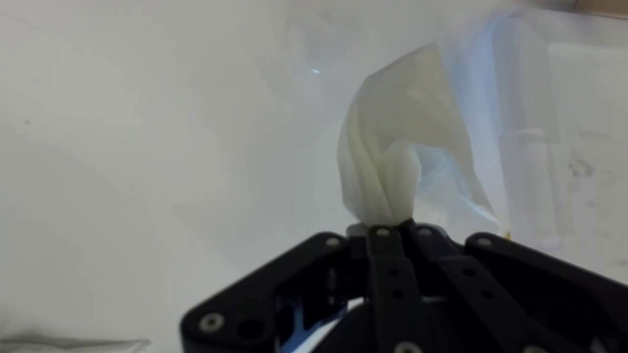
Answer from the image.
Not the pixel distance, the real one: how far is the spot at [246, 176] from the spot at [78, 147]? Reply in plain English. As the crow flies, the spot at [246, 176] to the spot at [78, 147] is 9.1 cm.
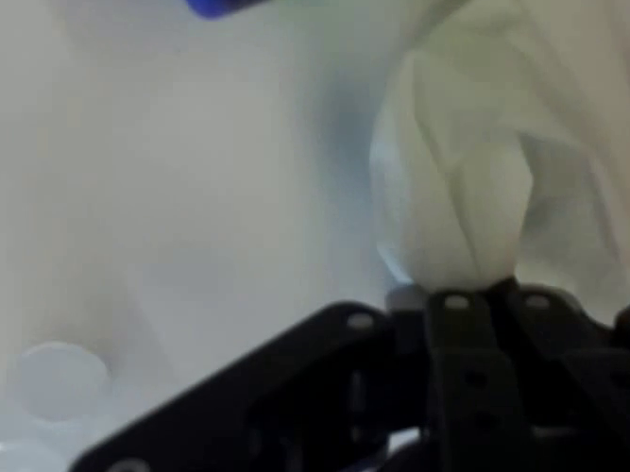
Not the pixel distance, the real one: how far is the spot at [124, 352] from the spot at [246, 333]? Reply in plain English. As the crow flies, the spot at [124, 352] to the spot at [246, 333] is 3.2 cm.
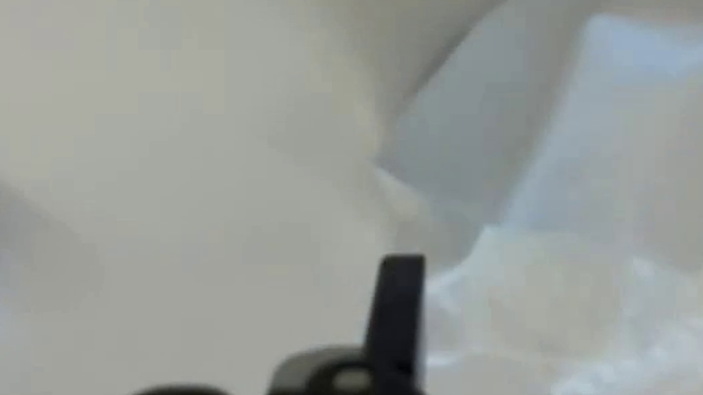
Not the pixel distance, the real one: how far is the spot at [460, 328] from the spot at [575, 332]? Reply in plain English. As the crow flies, the spot at [460, 328] to the spot at [575, 332] is 2.4 cm.
